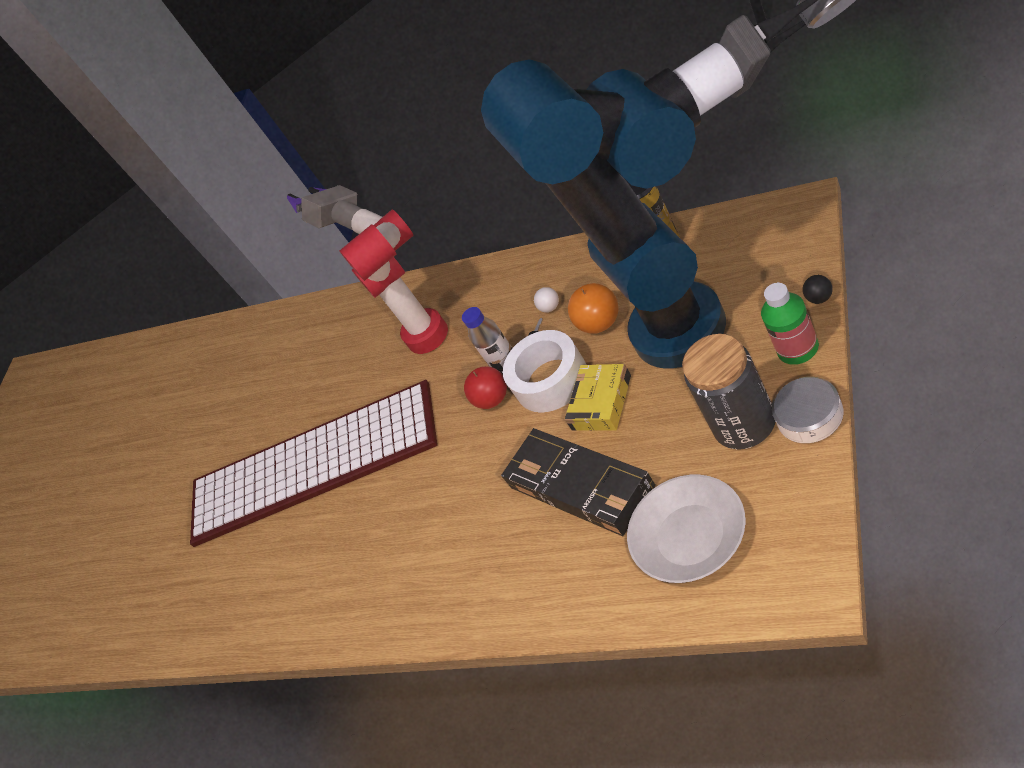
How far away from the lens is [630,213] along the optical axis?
1444mm

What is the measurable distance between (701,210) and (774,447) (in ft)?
1.540

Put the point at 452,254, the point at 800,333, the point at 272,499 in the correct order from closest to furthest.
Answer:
the point at 800,333 → the point at 272,499 → the point at 452,254

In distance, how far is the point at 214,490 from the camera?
1859mm

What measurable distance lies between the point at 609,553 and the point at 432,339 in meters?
0.519

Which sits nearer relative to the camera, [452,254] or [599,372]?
[599,372]

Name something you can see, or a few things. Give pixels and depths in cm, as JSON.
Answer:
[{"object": "bottle", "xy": [788, 325], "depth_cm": 148.0}, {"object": "can", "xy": [807, 410], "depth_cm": 144.8}]

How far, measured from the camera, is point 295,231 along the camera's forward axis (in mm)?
2705

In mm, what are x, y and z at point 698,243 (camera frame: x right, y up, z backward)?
(283, 213, -1749)

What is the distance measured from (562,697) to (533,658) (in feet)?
2.667

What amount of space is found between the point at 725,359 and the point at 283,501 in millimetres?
747

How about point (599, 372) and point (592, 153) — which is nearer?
point (592, 153)

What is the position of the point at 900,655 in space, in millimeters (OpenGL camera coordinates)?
(673, -471, -2000)

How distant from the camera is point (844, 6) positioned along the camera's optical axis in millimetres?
1428

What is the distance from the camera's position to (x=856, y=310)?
2472 millimetres

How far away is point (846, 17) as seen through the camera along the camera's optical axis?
9.995 feet

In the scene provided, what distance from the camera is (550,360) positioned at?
1734 mm

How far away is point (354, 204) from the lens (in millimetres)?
2011
